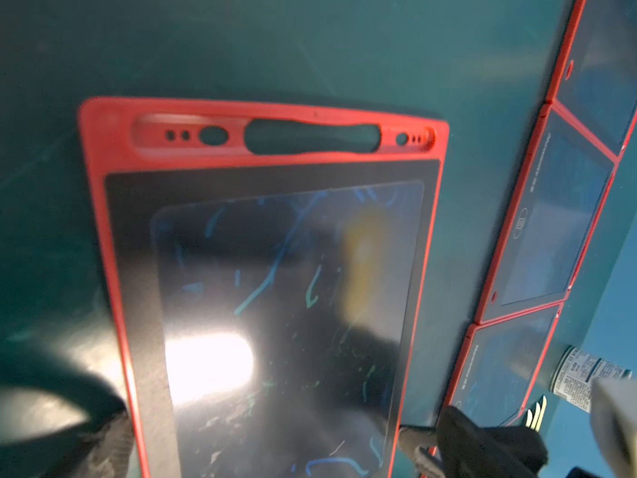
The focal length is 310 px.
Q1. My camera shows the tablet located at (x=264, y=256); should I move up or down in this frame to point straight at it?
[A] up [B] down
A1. [A] up

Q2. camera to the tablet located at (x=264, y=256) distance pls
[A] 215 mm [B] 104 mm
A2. [B] 104 mm

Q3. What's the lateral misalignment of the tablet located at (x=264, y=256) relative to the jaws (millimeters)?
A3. Left by 7 mm

